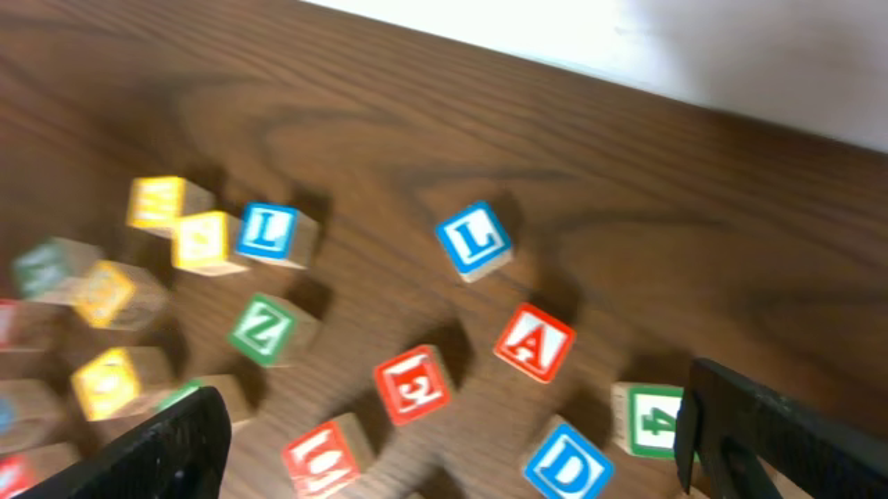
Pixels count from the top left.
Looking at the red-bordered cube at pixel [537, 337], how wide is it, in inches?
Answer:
Roughly 1.2 in.
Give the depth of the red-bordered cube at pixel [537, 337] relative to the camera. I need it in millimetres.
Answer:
Close to 215 mm.
